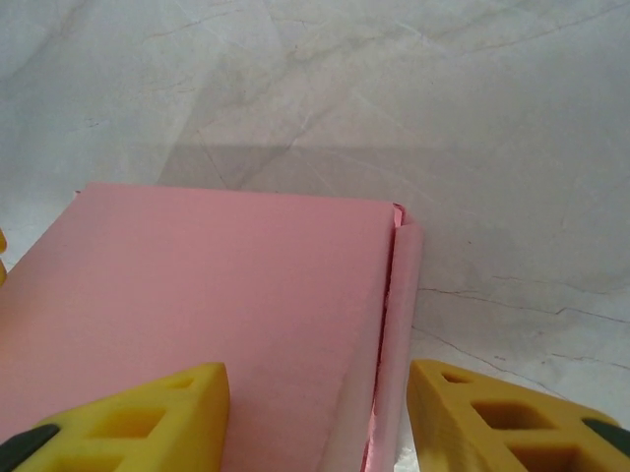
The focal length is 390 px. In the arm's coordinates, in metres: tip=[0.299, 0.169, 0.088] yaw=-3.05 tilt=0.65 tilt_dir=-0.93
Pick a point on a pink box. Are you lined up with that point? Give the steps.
Pink box: pixel (150, 282)
Where the gripper would land if it went straight down: (323, 377)
Offset right in the image ≈ -0.064 m
Offset up in the image ≈ 0.023 m
Image right, in the arm's axes = (cos(yaw), sin(yaw)) = (cos(-3.05), sin(-3.05)) = (-0.996, -0.091)
Image up, in the arm's axes = (-sin(yaw), cos(yaw)) = (0.091, -0.996)
Move = offset right × image right + offset up × image up = -0.064 × (-0.996, -0.091) + 0.023 × (0.091, -0.996) = (0.066, -0.017) m
Goal = tip + move = (0.299, 0.169) + (0.066, -0.017) = (0.365, 0.152) m
Length of the move = √(0.066² + (-0.017)²) = 0.068 m
Lined up (within 0.02 m)? 0.068 ≥ 0.02, so no
